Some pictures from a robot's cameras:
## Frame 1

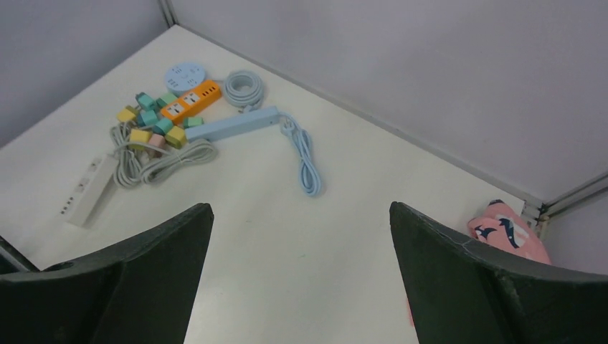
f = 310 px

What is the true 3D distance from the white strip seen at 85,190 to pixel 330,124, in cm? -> 56.9
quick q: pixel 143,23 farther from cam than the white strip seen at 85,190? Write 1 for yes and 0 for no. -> 1
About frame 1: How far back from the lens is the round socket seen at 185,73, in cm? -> 82.9
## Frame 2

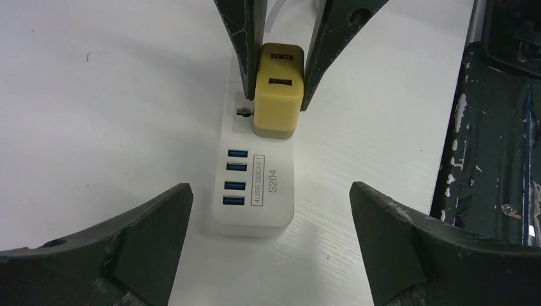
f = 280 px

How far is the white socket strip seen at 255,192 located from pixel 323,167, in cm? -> 6.7
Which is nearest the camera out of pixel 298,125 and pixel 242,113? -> pixel 242,113
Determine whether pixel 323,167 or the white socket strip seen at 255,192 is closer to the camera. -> white socket strip seen at 255,192
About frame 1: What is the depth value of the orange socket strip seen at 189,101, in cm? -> 78.3
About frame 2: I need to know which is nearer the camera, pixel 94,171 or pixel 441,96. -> pixel 94,171
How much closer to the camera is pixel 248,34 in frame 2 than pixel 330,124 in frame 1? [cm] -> 68.0
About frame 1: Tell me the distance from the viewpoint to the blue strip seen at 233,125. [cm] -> 74.5
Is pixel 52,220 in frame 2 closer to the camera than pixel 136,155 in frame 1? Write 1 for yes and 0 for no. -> 1
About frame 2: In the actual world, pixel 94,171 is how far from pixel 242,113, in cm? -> 11.2
